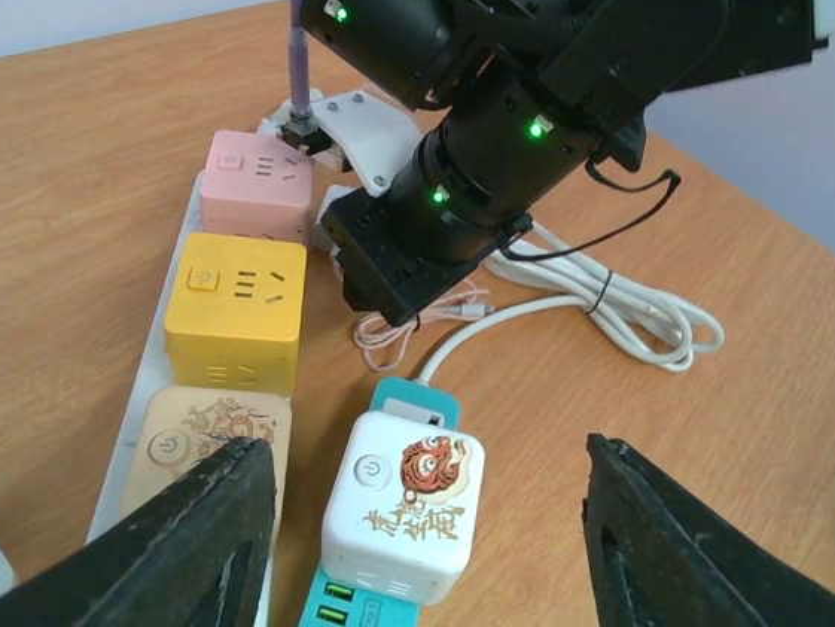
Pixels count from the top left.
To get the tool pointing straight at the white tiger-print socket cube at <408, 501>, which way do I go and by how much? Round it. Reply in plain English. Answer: 1 cm to the left and 11 cm down to line up with the white tiger-print socket cube at <408, 501>.
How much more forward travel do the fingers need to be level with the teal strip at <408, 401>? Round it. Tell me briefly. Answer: 18 cm along the approach axis.
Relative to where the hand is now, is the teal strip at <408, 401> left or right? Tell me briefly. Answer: Going by the photo, left.
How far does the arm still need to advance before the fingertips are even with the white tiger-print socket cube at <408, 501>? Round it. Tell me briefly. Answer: Roughly 9 cm ahead of the tips.
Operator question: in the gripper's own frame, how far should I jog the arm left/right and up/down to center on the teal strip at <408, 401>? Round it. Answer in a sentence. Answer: Aligning the claw with the teal strip at <408, 401> in the end effector's frame takes 1 cm to the left and 13 cm down.
